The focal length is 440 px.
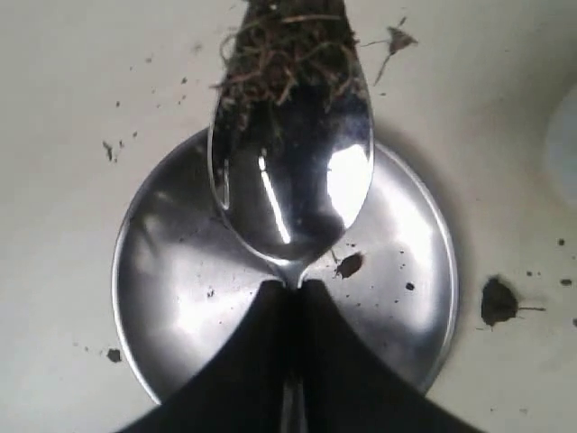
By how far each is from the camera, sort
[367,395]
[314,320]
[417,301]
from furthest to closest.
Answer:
1. [417,301]
2. [314,320]
3. [367,395]

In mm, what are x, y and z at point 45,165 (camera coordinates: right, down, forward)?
(-155, -20, 288)

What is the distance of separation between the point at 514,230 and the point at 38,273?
296 millimetres

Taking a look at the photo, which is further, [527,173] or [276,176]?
[527,173]

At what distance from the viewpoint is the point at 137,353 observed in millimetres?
270

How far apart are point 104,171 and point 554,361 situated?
297mm

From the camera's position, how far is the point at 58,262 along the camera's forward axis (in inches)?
11.25

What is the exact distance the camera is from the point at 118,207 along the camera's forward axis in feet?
0.93

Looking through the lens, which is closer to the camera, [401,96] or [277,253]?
[277,253]

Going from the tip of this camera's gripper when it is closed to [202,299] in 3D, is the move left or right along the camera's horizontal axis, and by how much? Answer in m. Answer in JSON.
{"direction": "left", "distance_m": 0.054}

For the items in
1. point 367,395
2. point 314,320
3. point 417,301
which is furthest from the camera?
point 417,301

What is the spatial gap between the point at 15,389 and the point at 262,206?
10.75 inches

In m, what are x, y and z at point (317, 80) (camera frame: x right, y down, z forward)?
(0.007, -0.026, 0.100)

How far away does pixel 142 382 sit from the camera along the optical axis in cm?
26.6

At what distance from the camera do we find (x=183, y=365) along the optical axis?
0.890 ft

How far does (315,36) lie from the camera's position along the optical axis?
0.10 m

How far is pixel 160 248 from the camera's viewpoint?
10.86 inches

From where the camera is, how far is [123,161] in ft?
0.94

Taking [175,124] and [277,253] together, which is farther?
[175,124]

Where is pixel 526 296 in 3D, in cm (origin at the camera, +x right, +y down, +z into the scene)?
(14.2, 5.9, 26.5)

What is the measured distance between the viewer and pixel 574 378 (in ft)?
0.86

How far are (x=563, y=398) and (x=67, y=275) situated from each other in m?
0.31

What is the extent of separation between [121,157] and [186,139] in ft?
0.14

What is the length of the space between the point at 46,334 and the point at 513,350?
287mm

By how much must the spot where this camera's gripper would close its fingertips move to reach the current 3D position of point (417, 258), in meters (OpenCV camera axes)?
(0.076, 0.005, 0.145)

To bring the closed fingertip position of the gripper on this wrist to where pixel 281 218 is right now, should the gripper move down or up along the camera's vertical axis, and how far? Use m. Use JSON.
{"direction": "up", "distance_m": 0.027}

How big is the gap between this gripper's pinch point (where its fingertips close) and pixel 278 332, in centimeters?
3.1
